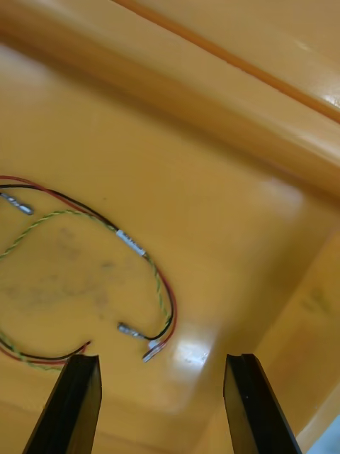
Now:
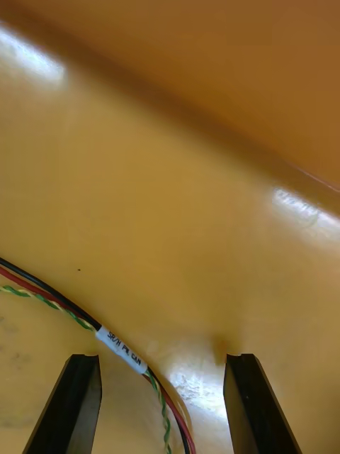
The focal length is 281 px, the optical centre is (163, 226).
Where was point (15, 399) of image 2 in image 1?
[75, 275]
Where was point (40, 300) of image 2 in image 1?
[86, 216]
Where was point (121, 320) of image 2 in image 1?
[129, 225]
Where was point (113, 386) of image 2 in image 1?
[127, 265]
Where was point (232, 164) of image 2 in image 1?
[179, 137]
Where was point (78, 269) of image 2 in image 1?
[104, 198]
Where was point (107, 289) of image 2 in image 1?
[121, 208]
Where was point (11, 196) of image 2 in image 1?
[69, 161]
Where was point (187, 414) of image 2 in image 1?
[169, 280]
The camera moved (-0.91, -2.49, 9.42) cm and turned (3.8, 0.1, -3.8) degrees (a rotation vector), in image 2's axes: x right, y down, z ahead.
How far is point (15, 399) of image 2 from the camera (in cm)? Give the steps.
Match in image 1: (75, 275)
Lens distortion: small
With the camera's turn undone = (75, 275) rotated by (-3.8, -0.1, 3.8) degrees = (70, 288)
Parallax in y = 288 - 399 = -111 px
Pixels from centre = 288 - 226 = 62 px
Depth = (focal length · move down - pixels from centre · move ahead) / parallax = (281 · (-2.49) - 62 · 9.42) / (-111) = (-699.69 - 584.04) / (-111) = -1283.73 / (-111) = 11.6 cm
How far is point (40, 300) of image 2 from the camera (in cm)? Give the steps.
Match in image 1: (86, 216)
Lens distortion: small
With the camera's turn undone = (86, 216) rotated by (-3.8, -0.1, 3.8) degrees = (86, 230)
Parallax in y = 230 - 300 = -70 px
Pixels from centre = 230 - 226 = 4 px
Depth = (focal length · move down - pixels from centre · move ahead) / parallax = (281 · (-2.49) - 4 · 9.42) / (-70) = (-699.69 - 37.68) / (-70) = -737.37 / (-70) = 10.5 cm
